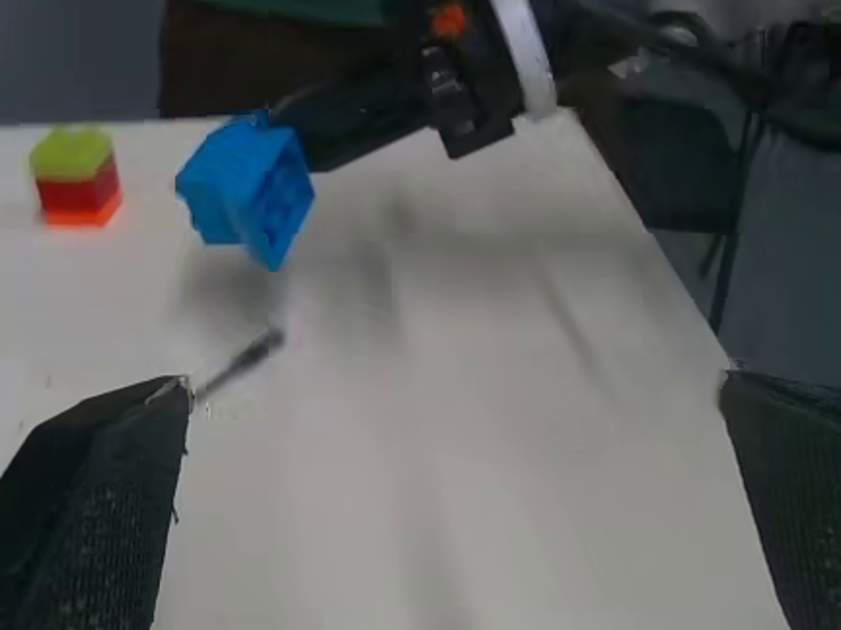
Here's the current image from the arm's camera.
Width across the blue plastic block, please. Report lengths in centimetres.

5.0

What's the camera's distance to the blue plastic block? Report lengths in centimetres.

27.8

